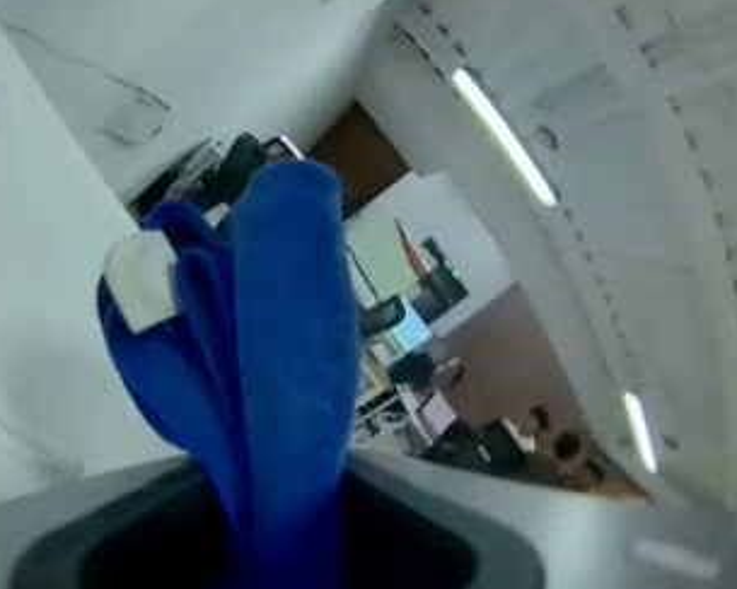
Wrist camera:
depth from camera for pixel x=216, y=479

About 3.1 inches.

Can you estimate how far pixel x=445, y=423 is from the blue cloth located at x=279, y=387?

About 106.9 inches.

What's the depth of pixel x=80, y=90 in this frame?

About 27.0 inches.

What is the direct line distance between pixel x=216, y=479 and pixel x=80, y=90?

About 43.8 inches.

How far back from the lens is the blue cloth located at x=279, y=387?

About 3.4 inches.

Any idea how far pixel x=395, y=336 is from pixel x=271, y=220?

About 97.2 inches.

I'm trying to figure out if pixel x=44, y=278 or pixel x=395, y=336 is closer to the camera. Which?

Pixel x=44, y=278.

